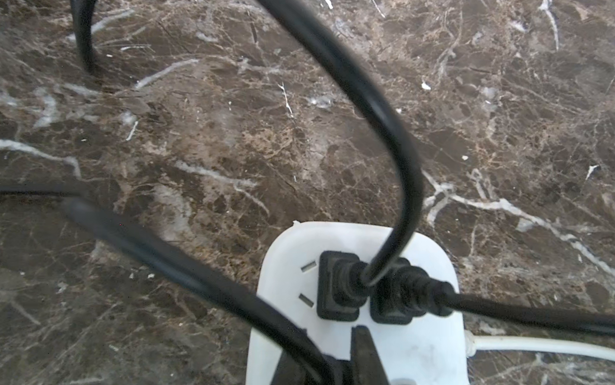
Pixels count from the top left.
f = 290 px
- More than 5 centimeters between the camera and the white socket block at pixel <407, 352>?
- Yes
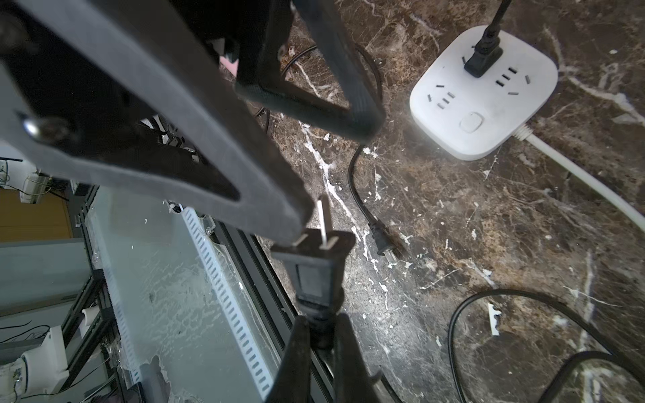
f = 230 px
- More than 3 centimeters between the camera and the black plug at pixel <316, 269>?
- Yes
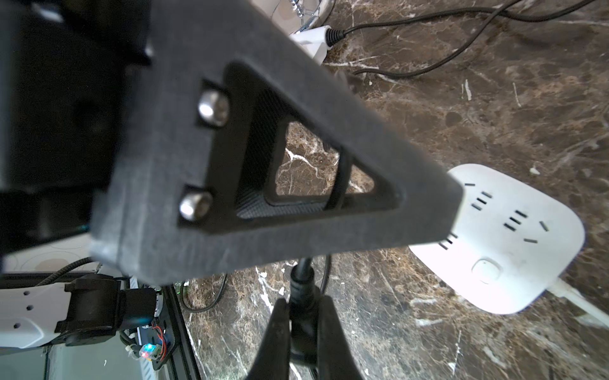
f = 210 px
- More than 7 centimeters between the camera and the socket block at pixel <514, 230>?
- Yes
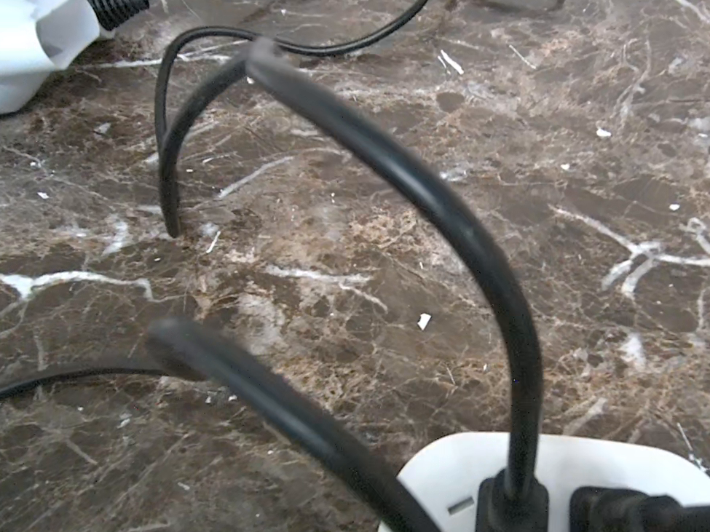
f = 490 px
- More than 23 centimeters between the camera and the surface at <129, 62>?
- Yes
